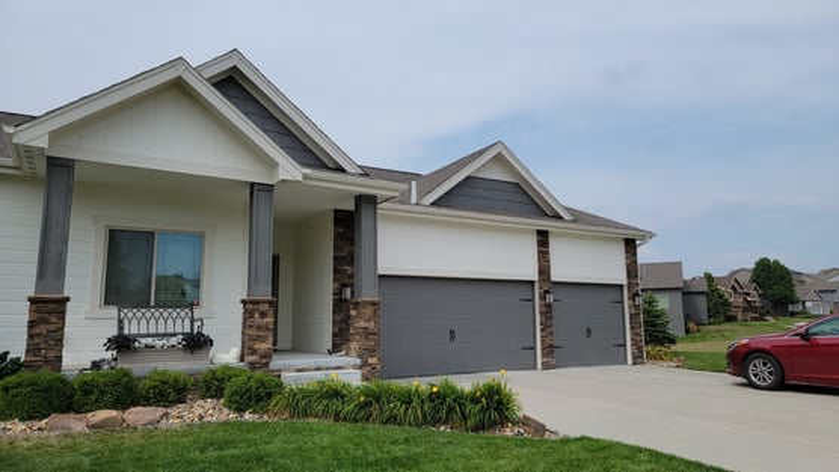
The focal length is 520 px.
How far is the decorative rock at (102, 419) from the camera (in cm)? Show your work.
Opposite edges: (87, 419), (123, 419)
True size ~ 39.7 cm
Size in the image = 123 - 87 = 36 px
Distance = focal length * true size / size in the image = 520 * 39.7 / 36 = 573.4 cm
